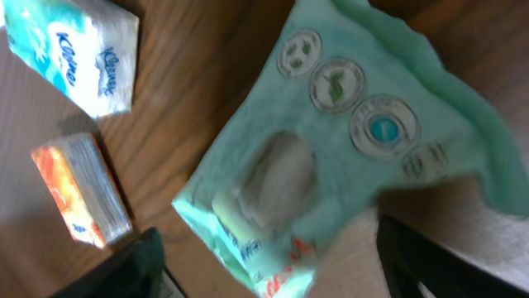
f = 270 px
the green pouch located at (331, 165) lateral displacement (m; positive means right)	0.02
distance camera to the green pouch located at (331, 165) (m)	0.07
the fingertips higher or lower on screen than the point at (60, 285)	higher
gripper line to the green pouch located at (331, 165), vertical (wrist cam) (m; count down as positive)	-0.04
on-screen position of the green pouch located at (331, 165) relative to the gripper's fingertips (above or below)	above
